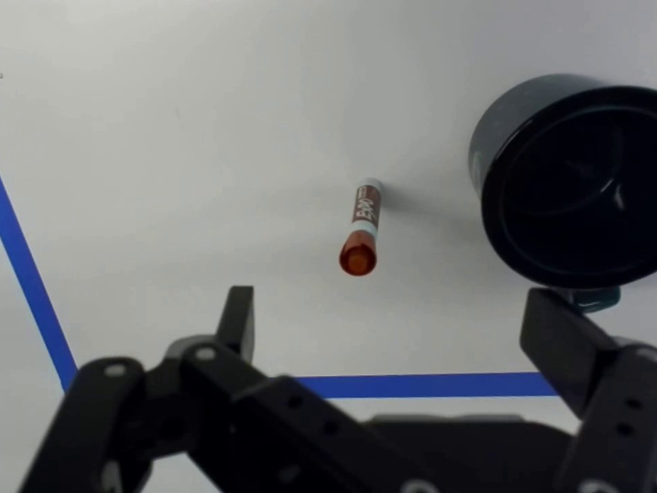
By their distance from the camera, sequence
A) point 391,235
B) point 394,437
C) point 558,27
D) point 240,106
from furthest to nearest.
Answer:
point 391,235 → point 240,106 → point 558,27 → point 394,437

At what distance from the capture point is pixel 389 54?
0.319 metres

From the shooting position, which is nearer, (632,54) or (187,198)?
(632,54)

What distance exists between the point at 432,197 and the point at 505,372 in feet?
0.518

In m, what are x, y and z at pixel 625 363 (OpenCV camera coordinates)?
(0.066, 0.026, 0.117)

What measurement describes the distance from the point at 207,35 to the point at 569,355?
29.0 cm

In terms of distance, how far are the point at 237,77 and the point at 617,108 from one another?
0.221 metres

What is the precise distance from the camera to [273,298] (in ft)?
1.328

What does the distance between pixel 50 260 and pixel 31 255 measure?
0.058 feet

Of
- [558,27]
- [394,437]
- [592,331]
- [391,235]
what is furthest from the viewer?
[391,235]

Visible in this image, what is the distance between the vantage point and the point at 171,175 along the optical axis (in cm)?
37.1

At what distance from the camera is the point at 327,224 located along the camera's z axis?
0.373 metres

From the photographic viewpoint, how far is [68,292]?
428mm

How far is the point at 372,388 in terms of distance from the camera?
0.429 metres

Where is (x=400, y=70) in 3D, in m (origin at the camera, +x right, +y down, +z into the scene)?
(0.045, -0.112, 0.323)

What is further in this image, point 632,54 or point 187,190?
point 187,190

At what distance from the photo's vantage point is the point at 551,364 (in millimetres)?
147

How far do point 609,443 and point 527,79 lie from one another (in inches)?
11.00

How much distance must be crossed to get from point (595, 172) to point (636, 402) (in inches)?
10.28

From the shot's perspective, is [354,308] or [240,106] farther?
[354,308]

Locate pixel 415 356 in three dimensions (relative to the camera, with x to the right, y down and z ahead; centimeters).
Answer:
(6.9, 8.9, 41.2)

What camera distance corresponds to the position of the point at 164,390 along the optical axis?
108mm

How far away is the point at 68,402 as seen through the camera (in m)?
0.095
